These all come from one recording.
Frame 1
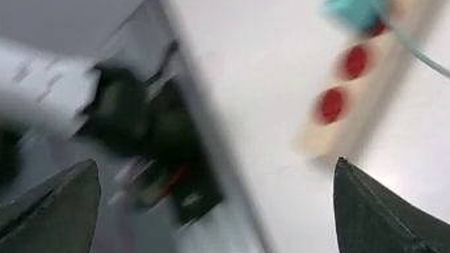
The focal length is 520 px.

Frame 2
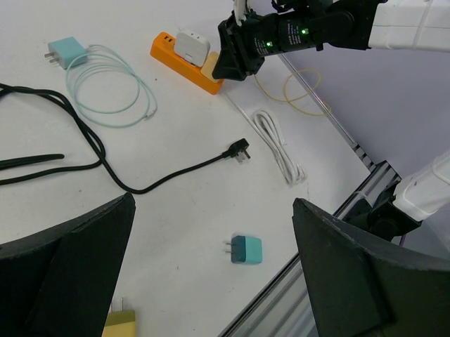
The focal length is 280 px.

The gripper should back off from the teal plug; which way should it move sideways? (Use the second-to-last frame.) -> left
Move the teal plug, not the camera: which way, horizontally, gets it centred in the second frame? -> right
